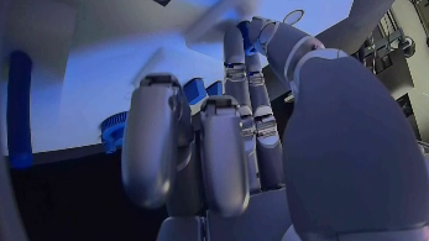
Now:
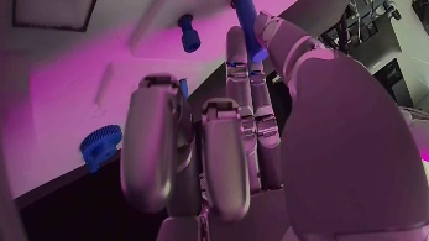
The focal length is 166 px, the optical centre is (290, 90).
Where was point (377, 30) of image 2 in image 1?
[392, 63]
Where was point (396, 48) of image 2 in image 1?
[408, 83]
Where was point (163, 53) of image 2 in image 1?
[211, 52]
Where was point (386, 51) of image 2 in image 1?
[398, 85]
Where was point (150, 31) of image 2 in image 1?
[209, 27]
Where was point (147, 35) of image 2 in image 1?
[205, 30]
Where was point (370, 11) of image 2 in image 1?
[385, 44]
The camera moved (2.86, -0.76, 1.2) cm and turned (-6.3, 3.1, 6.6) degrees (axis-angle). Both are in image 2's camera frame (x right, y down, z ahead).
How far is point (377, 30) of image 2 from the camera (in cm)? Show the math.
Match in image 1: (392, 63)
Lens distortion: too large to triangulate
Estimated depth ≈ 137.3 cm
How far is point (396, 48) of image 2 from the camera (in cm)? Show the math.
Match in image 1: (408, 83)
Lens distortion: too large to triangulate
Estimated depth ≈ 133.7 cm
